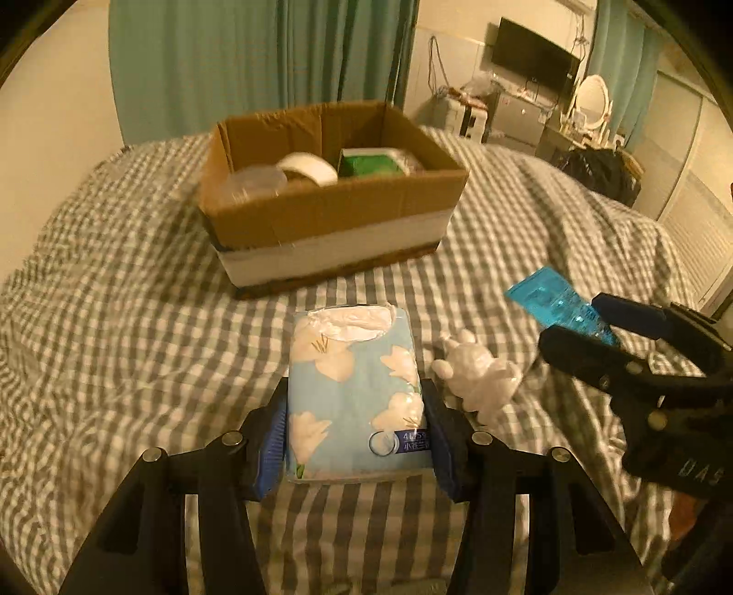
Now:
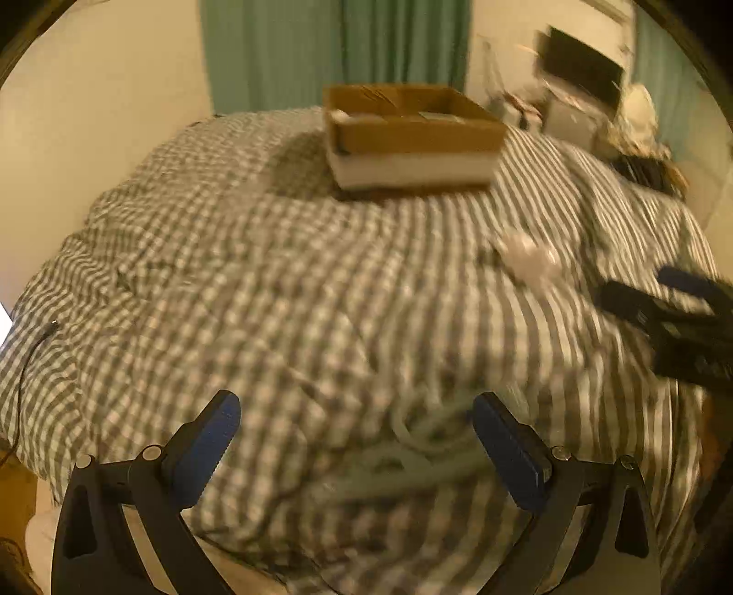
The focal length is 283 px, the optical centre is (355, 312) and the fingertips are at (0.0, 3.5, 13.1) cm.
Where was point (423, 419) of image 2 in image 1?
out of view
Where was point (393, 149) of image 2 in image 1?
[298, 234]
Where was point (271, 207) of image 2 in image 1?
[154, 322]
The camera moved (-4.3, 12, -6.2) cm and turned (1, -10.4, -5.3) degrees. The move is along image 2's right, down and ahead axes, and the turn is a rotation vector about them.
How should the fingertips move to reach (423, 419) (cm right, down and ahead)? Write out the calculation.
Match in image 1: out of view, so can't triangulate
Depth ≈ 15.4 cm
Right of the camera ≈ 4.0 cm
Down from the camera ≈ 6.3 cm
Offset = (right, down, depth) - fingertips = (4.0, 6.3, 15.4) - (0.0, 3.5, 13.1) = (4.0, 2.8, 2.3) cm
If I closed now, would that point be between the fingertips? no
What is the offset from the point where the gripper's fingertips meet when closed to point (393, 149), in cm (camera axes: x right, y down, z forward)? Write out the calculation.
Match in image 1: (298, 234)
Lens distortion: too large to triangulate
Depth ≈ 26.7 cm
Right of the camera ≈ 4.1 cm
Down from the camera ≈ -17.6 cm
Offset = (right, down, depth) - fingertips = (4.1, -17.6, 26.7) - (0.0, 3.5, 13.1) = (4.1, -21.1, 13.6) cm
If I closed now, would that point be between the fingertips? no
